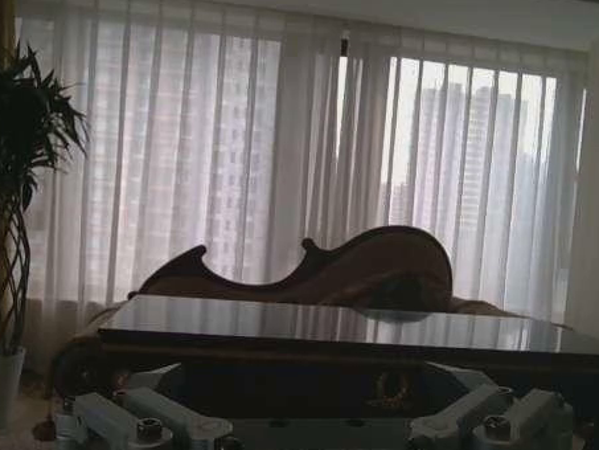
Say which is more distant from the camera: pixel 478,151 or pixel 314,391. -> Pixel 478,151.
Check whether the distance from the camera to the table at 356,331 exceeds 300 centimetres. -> No.
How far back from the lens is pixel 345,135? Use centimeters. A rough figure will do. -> 337 centimetres.
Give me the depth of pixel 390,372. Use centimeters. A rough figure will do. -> 105 centimetres.
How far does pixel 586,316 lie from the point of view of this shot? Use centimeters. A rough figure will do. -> 291 centimetres.
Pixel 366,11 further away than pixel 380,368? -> Yes.
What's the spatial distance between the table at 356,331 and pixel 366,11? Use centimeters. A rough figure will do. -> 242 centimetres.
